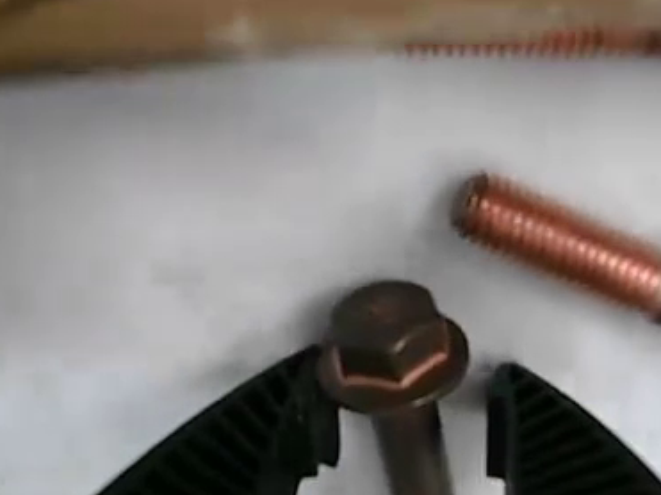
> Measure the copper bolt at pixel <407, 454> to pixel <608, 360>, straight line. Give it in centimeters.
3 centimeters
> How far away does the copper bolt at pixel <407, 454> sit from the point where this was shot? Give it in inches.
5 inches
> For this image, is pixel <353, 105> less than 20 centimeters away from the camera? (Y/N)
Y
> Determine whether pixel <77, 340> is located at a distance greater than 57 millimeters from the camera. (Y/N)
Y
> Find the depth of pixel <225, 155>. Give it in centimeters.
11 centimeters
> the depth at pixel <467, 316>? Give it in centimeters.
12 centimeters
